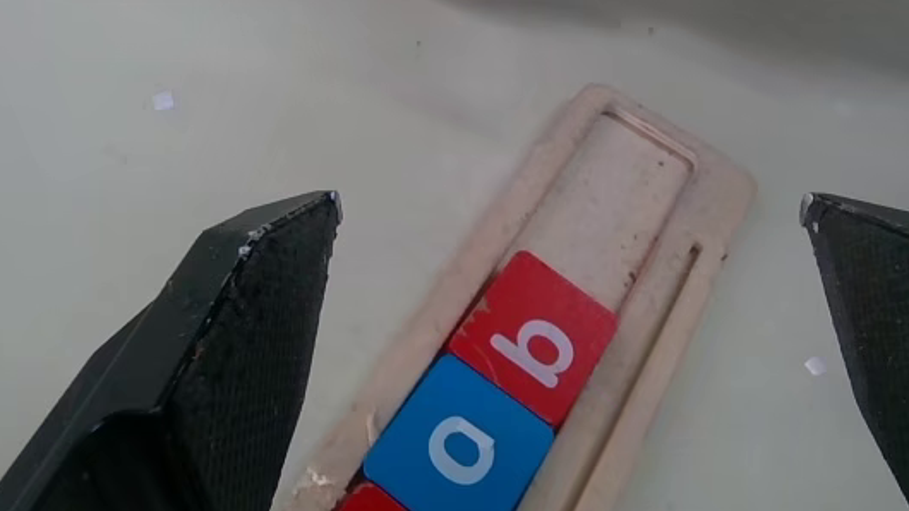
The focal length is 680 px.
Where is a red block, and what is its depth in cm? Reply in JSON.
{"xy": [535, 336], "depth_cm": 15.7}
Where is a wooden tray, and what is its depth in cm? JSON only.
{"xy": [620, 199], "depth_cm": 18.8}
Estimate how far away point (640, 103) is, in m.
0.205
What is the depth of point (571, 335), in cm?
15.9
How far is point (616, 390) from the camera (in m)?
0.161
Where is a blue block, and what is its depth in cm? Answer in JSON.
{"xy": [463, 448], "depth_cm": 14.3}
